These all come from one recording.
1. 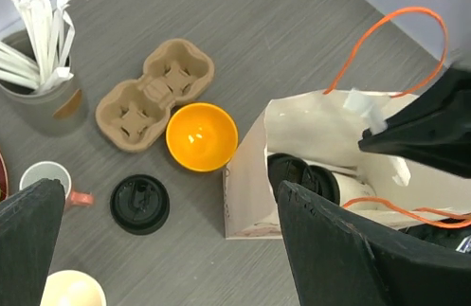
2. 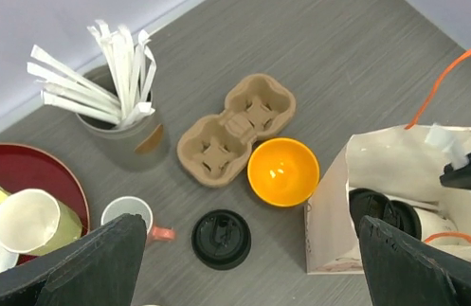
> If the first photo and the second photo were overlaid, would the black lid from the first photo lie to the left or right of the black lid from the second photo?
left
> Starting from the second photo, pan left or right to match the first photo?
right
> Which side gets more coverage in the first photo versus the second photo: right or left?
right
